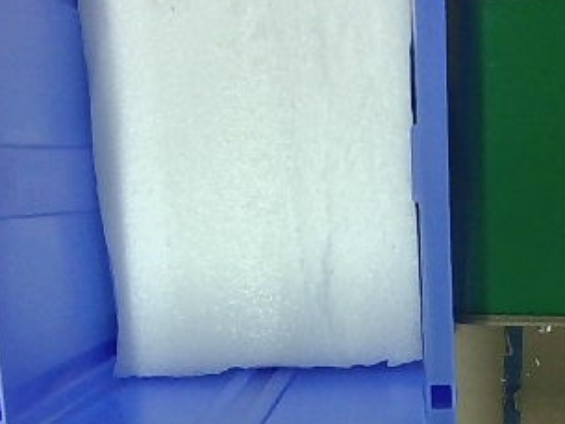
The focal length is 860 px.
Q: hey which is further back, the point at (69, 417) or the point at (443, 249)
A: The point at (69, 417).
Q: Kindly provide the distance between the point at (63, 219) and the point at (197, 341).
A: Just about 3.7 inches.
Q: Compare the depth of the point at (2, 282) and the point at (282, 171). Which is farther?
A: The point at (282, 171) is further away.
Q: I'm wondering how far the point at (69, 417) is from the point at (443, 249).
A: ~7.8 inches
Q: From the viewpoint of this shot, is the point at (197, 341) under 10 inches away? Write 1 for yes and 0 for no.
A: 0
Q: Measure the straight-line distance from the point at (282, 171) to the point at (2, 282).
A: That's roughly 5.8 inches.
